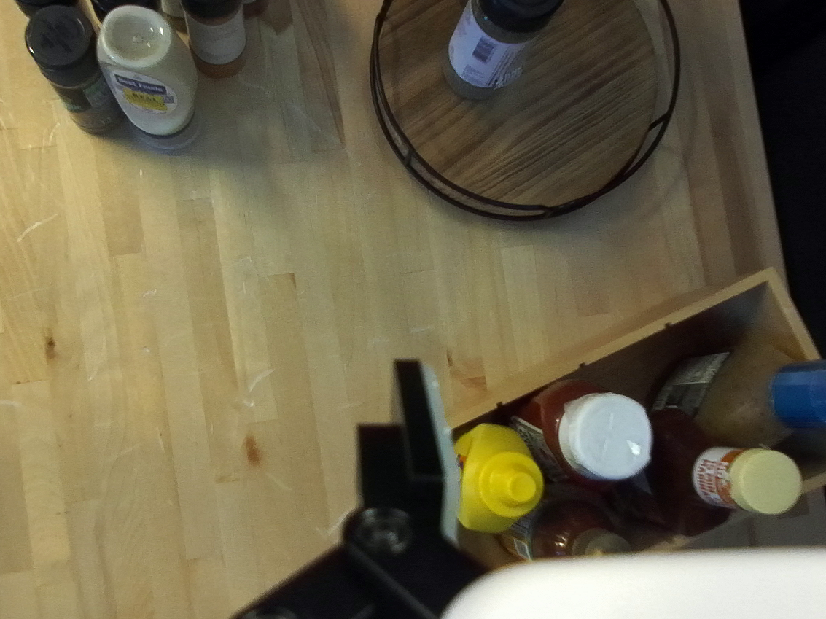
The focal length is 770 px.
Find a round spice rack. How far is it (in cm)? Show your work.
Pixel: (520, 153)
Endpoints: (375, 108), (674, 108)
Apparent size = 674 - 375 = 299 px
Real size ≈ 24.6 cm
Distance = focal length × real size / apparent size = 770 × 24.6 / 299 = 63.4 cm
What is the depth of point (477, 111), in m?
0.600
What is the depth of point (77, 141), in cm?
59.7
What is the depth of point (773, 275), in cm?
50.5
